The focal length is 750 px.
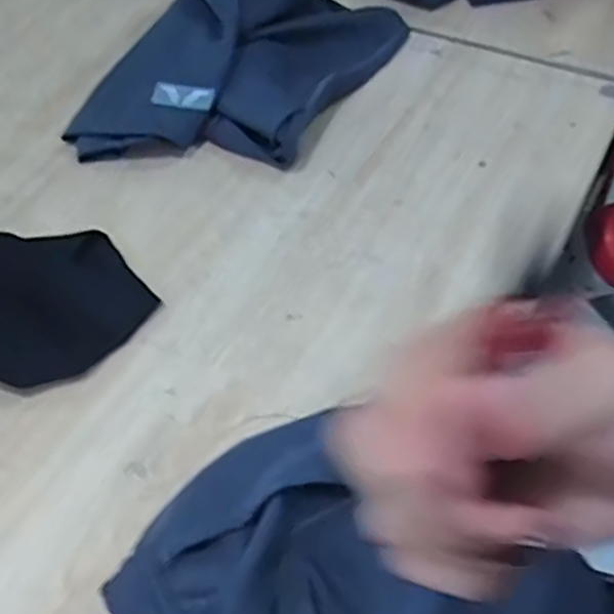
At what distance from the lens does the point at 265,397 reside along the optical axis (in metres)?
0.553

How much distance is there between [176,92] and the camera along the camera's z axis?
0.705 metres

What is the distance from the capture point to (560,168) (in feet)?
2.249

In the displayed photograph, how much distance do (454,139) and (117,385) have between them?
385mm

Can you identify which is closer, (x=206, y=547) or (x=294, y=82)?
(x=206, y=547)

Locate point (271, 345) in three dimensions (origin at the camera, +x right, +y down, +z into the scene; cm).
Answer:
(-2.8, 3.0, 58.0)

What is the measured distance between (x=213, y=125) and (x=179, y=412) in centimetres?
30.5

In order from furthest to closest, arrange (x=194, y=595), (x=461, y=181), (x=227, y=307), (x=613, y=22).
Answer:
(x=613, y=22) → (x=461, y=181) → (x=227, y=307) → (x=194, y=595)

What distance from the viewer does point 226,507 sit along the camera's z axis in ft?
1.525

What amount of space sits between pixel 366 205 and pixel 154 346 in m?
0.224

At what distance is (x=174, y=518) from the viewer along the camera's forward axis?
0.467 metres

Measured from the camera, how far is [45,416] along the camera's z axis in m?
0.546

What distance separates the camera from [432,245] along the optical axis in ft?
2.068

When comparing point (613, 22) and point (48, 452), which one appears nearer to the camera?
point (48, 452)

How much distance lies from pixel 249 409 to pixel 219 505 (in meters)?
0.095

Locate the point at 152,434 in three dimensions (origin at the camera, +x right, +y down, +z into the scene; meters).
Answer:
(-0.110, 0.090, 0.537)

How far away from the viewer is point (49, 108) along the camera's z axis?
0.772 meters

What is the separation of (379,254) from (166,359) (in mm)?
196

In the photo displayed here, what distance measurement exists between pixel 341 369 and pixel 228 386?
3.37 inches

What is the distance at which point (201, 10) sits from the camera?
2.423 feet

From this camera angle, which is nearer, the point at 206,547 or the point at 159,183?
the point at 206,547

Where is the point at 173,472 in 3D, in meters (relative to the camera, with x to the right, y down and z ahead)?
(-0.092, 0.113, 0.521)

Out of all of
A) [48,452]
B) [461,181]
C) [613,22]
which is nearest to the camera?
[48,452]
